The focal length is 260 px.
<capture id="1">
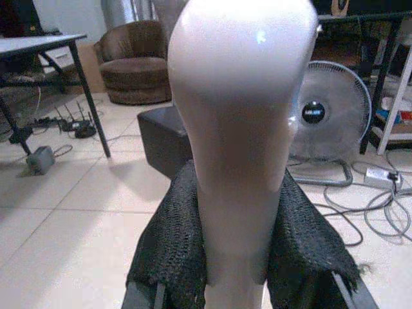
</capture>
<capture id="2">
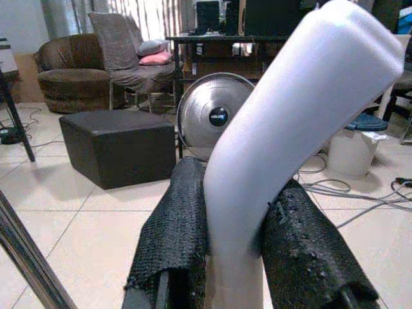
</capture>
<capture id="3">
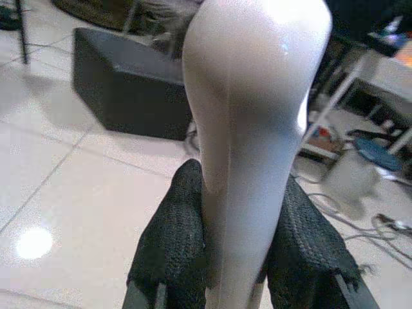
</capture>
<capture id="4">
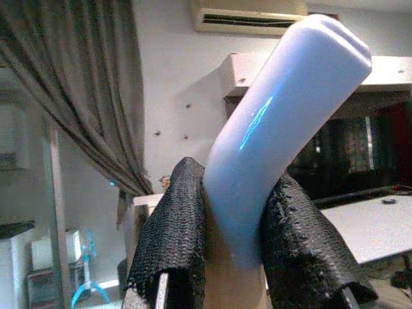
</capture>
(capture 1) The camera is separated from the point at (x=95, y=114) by 50.7 in.
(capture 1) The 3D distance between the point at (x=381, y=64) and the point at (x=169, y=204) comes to 52.6 in.
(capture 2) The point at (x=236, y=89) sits 45.8 in from the camera.
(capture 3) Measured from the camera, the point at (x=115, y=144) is 39.8 in away.
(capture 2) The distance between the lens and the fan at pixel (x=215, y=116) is 45.2 in.
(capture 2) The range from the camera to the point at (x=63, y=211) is 40.5 in.
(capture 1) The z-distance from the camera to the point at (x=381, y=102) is 52.4 in.
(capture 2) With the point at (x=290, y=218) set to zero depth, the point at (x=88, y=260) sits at 30.3 in.
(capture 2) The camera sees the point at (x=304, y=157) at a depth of 2.7 in.
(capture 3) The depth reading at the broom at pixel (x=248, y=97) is 2.4 in.
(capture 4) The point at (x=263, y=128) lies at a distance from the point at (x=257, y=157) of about 0.3 in.
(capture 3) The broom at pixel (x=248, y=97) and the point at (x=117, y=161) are 37.6 in apart.
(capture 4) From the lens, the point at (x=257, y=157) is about 2.8 in away.
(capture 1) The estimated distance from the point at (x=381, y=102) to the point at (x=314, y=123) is 22.2 in.
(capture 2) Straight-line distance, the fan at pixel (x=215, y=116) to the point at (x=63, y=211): 28.8 in.
